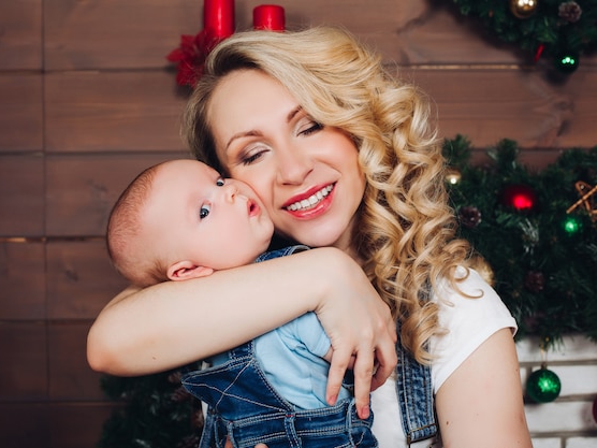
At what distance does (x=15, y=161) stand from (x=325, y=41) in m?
1.39

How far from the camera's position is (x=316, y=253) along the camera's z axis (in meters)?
1.24

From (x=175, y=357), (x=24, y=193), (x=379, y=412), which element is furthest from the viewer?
(x=24, y=193)

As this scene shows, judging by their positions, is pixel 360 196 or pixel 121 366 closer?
pixel 121 366

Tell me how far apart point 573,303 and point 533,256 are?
183 millimetres

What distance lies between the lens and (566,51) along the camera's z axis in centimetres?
219

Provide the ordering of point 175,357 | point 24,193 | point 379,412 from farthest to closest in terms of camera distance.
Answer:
1. point 24,193
2. point 379,412
3. point 175,357

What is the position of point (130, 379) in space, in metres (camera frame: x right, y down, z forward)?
(-0.51, 0.47, 2.13)

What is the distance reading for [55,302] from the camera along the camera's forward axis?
2.49 meters

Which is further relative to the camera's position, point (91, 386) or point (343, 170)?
point (91, 386)

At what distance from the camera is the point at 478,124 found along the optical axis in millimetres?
2403

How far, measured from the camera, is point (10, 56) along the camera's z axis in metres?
2.42

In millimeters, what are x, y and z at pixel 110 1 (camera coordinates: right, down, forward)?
(-638, -752, 2386)

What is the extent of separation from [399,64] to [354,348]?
143cm

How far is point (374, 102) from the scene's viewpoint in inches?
61.6

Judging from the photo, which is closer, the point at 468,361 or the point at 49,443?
the point at 468,361

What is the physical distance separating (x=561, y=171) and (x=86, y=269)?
1593mm

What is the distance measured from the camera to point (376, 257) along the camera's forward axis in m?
1.53

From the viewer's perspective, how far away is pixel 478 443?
1.29 m

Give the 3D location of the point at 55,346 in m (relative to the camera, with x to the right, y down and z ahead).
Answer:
(-0.87, 0.44, 2.51)

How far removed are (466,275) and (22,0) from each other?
1.81m

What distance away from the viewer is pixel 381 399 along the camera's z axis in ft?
4.69

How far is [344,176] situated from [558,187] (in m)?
0.84
